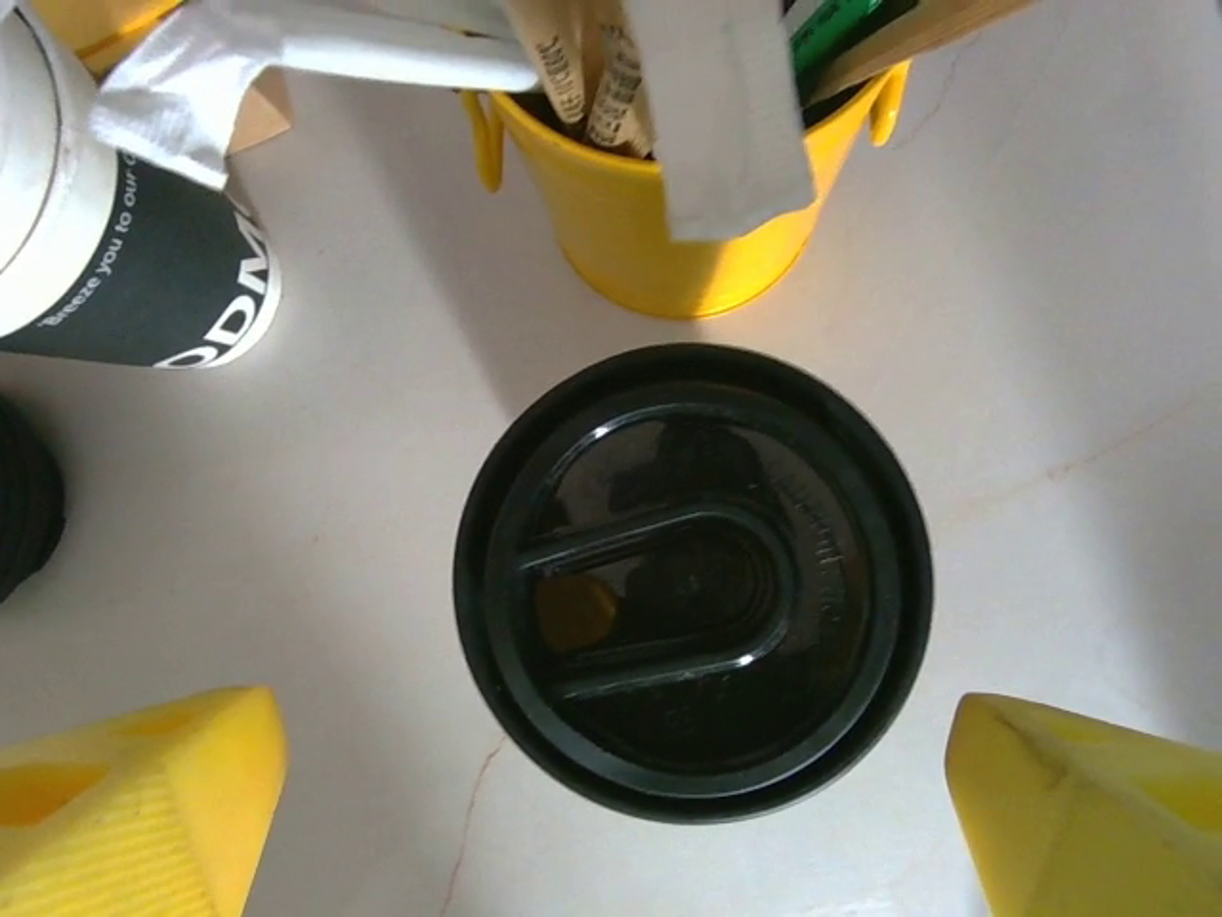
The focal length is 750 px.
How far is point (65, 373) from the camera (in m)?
0.272
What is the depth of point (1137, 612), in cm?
23.4
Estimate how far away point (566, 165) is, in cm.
15.0
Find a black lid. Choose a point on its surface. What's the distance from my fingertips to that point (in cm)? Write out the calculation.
Where the fingertips would meet: pixel (618, 727), depth ≈ 9.4 cm
Black lid: pixel (694, 577), depth ≈ 13.5 cm
Ahead = object depth - fingertip depth = 13.5 - 9.4 = 4.1 cm
Right of the fingertips ≈ 1.4 cm
Down from the fingertips ≈ -1.2 cm
Straight-line distance = √(ahead² + right² + down²) = √(4.1² + 1.4² + (-1.2)²) = 4.5 cm
